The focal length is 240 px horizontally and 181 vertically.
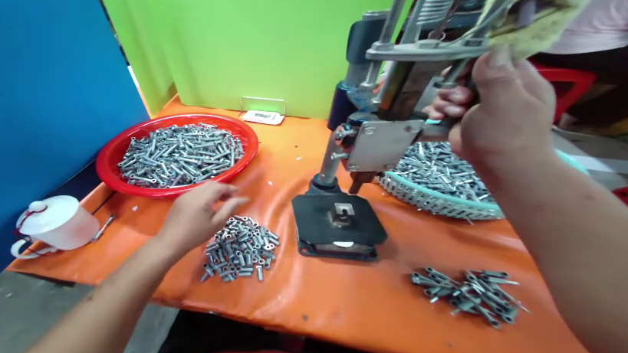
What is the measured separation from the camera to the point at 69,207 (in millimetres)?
299

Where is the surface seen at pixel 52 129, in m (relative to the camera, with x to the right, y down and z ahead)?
(-0.463, -0.106, 0.298)

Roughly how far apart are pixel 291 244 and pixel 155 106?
2.352 ft

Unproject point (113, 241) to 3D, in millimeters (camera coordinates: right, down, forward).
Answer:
(-349, 164, 363)

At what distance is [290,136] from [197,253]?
44.8 centimetres

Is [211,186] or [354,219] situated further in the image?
[354,219]

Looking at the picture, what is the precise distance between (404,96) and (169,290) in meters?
0.443

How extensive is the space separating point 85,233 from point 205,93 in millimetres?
613

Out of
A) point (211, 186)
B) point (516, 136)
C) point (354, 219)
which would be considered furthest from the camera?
point (354, 219)

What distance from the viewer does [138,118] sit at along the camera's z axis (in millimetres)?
477

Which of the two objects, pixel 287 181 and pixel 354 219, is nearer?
pixel 354 219

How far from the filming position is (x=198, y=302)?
1.127ft

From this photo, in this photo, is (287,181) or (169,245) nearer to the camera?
(169,245)

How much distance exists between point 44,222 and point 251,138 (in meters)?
0.413

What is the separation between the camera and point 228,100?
705mm

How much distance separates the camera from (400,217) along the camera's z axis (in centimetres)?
51.3

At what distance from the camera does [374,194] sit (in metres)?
0.554

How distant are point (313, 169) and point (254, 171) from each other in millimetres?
135

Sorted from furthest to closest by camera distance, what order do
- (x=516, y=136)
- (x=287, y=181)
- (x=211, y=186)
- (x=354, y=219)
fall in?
(x=287, y=181) > (x=354, y=219) > (x=211, y=186) > (x=516, y=136)

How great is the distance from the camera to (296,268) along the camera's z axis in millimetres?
407

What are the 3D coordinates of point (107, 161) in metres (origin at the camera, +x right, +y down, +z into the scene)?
(-0.407, -0.033, 0.381)

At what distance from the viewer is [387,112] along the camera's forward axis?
0.791 ft

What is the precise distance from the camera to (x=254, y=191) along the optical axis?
504 millimetres
